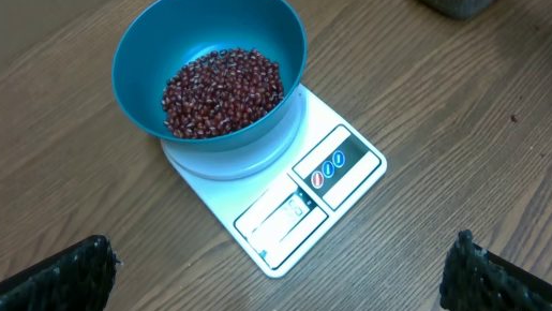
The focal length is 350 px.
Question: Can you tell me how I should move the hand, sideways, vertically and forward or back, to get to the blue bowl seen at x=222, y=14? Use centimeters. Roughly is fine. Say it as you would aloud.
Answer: Six centimetres left, then two centimetres up, then thirty centimetres forward

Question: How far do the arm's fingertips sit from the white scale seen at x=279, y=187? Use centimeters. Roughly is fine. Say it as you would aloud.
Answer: Twenty-three centimetres

